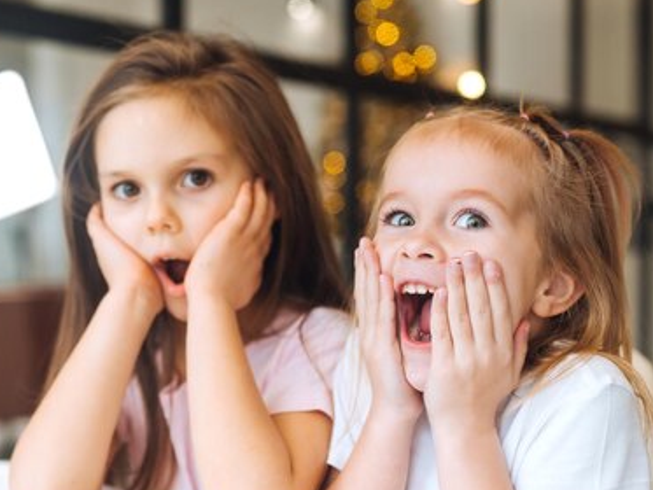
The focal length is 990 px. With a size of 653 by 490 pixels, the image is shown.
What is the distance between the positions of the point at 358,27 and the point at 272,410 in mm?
2558

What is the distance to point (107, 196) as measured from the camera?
1.00 metres

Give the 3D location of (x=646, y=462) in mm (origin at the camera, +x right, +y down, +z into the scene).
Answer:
(248, 169, 766)

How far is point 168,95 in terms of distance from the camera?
0.98 m

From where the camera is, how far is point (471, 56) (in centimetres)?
391

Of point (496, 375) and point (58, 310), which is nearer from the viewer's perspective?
point (496, 375)

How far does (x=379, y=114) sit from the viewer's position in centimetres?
342

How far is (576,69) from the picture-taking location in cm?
451

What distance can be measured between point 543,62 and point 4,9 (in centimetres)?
265

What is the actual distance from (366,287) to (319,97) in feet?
8.01

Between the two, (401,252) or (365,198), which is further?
(365,198)

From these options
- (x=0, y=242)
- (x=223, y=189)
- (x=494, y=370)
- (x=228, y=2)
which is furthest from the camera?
(x=228, y=2)

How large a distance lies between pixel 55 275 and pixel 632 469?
1986 millimetres

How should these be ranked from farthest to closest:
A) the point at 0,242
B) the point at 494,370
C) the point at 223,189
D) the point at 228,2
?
1. the point at 228,2
2. the point at 0,242
3. the point at 223,189
4. the point at 494,370

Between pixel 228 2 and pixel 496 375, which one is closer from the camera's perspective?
pixel 496 375

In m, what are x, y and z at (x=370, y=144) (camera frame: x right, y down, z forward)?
(0.15, -0.34, 3.36)

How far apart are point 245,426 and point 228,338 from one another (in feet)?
0.28

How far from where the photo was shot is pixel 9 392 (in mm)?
2443

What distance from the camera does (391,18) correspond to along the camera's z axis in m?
3.55

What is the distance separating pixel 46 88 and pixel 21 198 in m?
1.03

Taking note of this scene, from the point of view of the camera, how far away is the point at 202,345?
87 centimetres

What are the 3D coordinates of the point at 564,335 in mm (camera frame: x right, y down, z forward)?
(206, 78, 858)

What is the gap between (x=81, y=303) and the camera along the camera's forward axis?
3.57 feet
